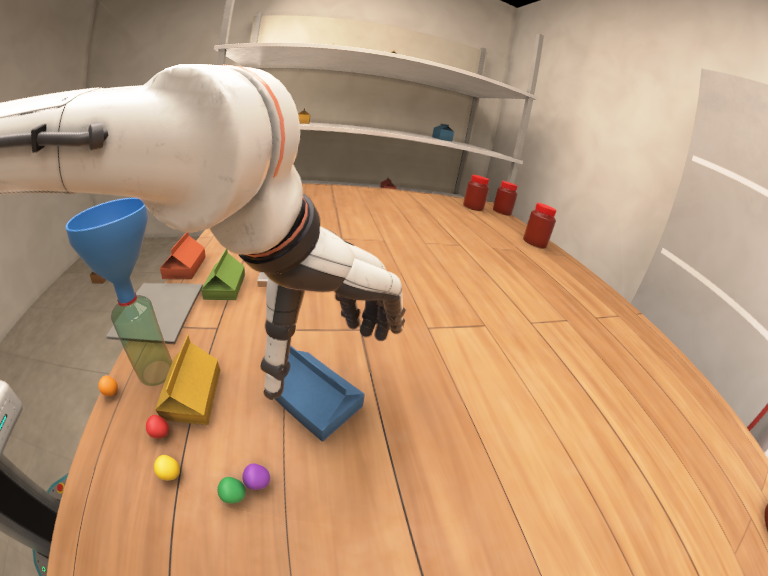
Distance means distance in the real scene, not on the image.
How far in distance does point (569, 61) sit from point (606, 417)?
8.884 feet

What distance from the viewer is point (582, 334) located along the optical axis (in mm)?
670

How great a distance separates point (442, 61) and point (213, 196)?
121.81 inches

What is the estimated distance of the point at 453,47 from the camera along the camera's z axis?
2217mm

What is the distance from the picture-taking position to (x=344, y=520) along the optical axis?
27.6 centimetres

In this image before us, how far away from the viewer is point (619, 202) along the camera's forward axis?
153.2 cm

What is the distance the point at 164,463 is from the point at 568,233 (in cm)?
253.8

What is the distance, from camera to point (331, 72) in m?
2.20

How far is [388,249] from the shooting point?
3.040 feet

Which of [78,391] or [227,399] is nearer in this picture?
[227,399]

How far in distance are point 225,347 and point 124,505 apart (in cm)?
32.2

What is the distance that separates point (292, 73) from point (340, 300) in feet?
8.80

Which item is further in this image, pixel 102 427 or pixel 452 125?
pixel 452 125

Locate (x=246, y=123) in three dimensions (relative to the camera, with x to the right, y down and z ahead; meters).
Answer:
(-0.058, -0.069, 0.105)

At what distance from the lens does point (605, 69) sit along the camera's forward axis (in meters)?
1.38

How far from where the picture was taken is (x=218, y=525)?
0.23m

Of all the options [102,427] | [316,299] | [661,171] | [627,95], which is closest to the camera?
[102,427]

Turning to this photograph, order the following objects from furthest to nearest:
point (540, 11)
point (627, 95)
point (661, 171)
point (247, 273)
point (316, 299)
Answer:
point (540, 11) > point (627, 95) > point (661, 171) > point (247, 273) > point (316, 299)

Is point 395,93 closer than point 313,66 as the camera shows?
No

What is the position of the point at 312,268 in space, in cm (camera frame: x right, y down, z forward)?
(-5.1, -1.4, 21.1)

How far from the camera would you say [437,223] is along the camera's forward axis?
123.1cm

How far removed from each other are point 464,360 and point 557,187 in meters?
2.23

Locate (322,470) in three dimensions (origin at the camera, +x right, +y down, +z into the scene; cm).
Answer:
(-7.7, 23.0, 32.9)
